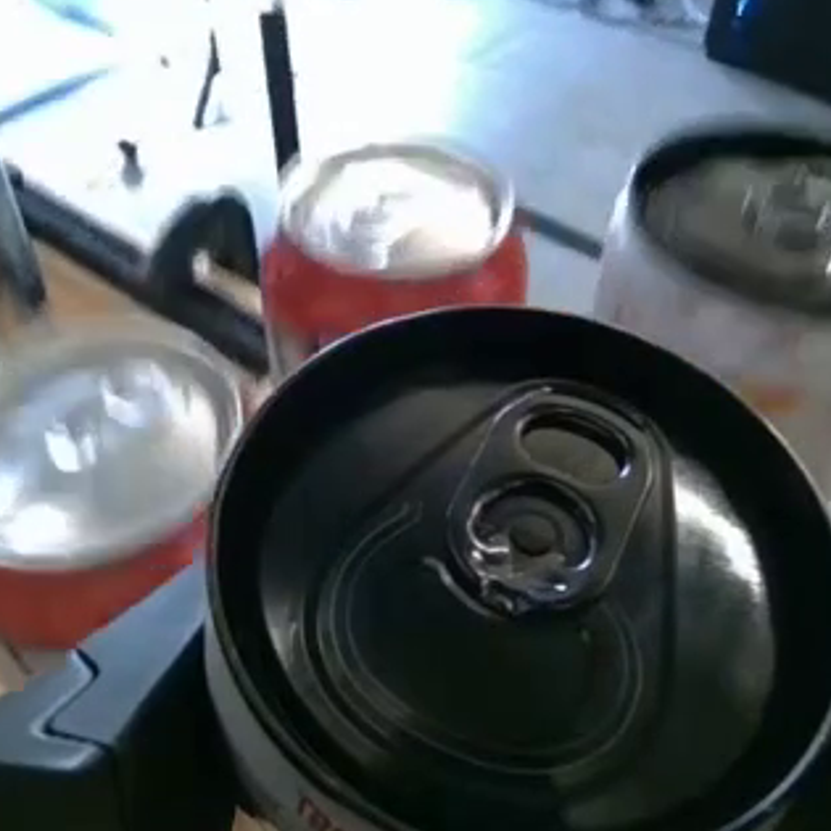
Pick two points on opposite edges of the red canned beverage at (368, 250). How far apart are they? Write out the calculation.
Physical size ≈ 5.8 cm
Endpoints: (263, 273), (513, 220)
Size in pixels = sqrt((513 - 263)^2 + (273 - 220)^2) = 256 px
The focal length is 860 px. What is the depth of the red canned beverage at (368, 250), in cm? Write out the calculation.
Depth = focal length * physical size / size in pixels = 860 * 5.8 / 256 = 19.5 cm
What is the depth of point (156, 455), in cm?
14.5
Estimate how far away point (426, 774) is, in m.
0.07
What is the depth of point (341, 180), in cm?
20.2
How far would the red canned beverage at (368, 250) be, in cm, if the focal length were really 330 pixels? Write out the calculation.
Depth = focal length * physical size / size in pixels = 330 * 5.8 / 256 = 7.5 cm
